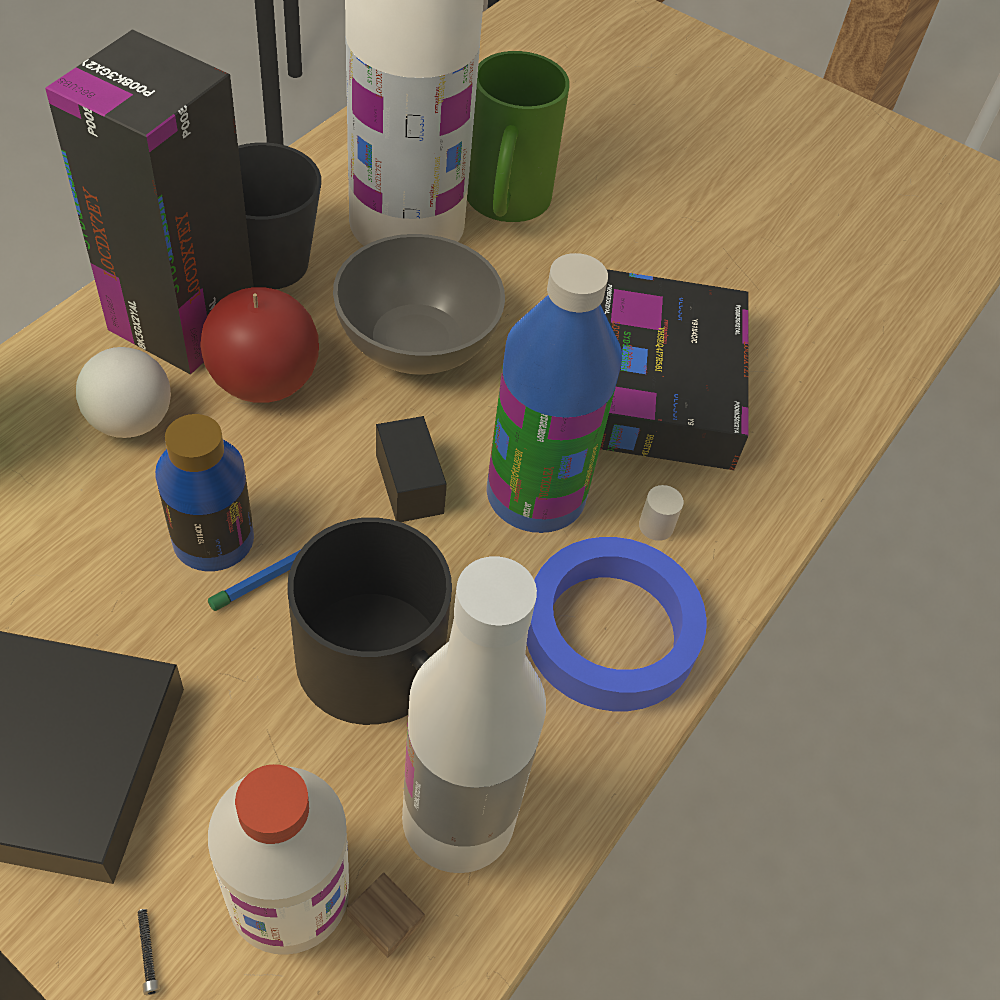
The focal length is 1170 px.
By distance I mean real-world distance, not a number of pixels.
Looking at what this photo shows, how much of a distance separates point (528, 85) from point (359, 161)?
156 millimetres

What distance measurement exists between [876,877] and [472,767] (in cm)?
112.1

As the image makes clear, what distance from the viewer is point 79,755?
1.930 feet

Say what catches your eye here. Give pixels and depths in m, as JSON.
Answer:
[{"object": "box", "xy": [678, 370], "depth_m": 0.773}, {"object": "block", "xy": [410, 469], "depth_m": 0.711}]

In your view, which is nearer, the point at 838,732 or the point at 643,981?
the point at 643,981

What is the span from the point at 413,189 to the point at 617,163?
22.0 cm

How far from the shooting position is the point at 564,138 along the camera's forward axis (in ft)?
3.17

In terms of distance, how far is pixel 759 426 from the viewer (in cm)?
80.1

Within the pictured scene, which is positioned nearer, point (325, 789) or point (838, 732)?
point (325, 789)

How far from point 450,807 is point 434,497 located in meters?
0.23

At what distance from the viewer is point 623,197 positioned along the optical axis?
930 millimetres

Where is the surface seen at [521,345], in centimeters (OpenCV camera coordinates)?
(1.2, -8.3, 62.8)

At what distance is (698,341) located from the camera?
79.0cm

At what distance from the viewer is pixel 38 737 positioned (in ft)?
1.94

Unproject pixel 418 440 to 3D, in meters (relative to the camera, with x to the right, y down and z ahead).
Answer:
(-0.051, -0.037, 0.725)

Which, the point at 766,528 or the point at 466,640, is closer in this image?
the point at 466,640

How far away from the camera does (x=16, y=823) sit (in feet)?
1.86

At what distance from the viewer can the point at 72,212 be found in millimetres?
2005
